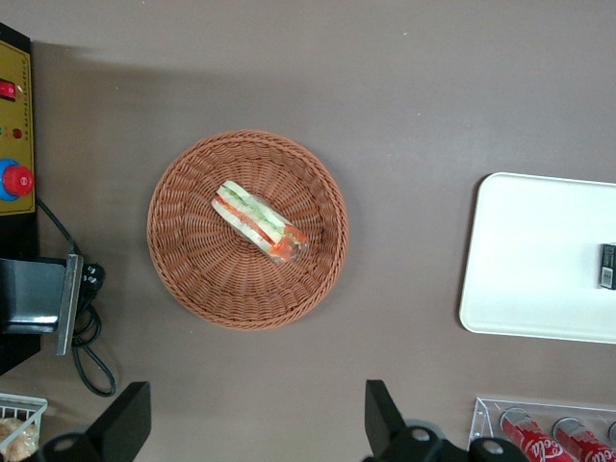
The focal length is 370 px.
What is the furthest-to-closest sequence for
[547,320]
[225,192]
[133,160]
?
[547,320] → [133,160] → [225,192]

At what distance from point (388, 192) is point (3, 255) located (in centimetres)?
57.0

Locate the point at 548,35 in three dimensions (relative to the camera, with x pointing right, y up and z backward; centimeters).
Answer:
(36.1, 30.5, -56.5)

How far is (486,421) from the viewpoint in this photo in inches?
25.53

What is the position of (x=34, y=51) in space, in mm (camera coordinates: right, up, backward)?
(-414, 276, -558)

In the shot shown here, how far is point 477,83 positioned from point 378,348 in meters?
0.454

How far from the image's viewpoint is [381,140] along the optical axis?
0.582m

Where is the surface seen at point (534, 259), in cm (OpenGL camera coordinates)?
(36.8, -3.9, -61.0)

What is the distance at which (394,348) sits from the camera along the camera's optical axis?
2.067 feet

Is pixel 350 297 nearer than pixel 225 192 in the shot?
No

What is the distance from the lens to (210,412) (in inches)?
25.23

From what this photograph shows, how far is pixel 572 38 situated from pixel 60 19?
2.526 feet

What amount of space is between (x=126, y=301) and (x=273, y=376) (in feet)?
0.902

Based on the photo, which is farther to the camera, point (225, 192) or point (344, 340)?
point (344, 340)

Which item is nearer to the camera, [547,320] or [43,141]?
[43,141]

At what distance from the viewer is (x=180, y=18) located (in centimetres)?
55.4

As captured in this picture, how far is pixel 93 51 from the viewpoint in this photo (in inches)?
22.00

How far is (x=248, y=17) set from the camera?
1.824 feet

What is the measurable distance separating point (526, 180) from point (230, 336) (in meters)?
0.544

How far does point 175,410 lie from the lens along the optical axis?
639mm

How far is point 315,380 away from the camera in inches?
25.03

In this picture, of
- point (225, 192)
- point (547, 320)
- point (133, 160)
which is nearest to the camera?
point (225, 192)

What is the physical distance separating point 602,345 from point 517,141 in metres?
0.379
